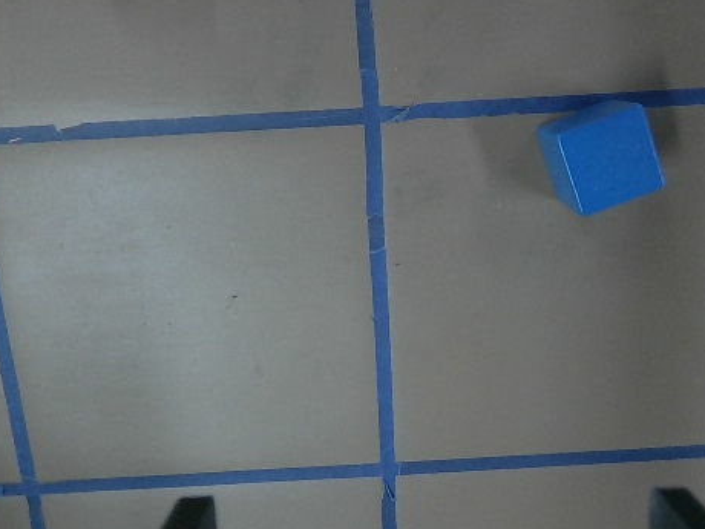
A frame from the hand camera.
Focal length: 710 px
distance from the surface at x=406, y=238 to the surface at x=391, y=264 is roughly 19 millimeters
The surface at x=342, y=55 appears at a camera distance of 414 millimeters.
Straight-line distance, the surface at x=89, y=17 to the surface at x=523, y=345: 331 millimeters.
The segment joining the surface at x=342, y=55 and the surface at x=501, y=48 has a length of 93 millimeters.
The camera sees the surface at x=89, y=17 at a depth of 411 millimeters.
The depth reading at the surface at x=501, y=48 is 411 millimeters.
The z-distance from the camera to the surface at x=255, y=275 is 451 millimeters.
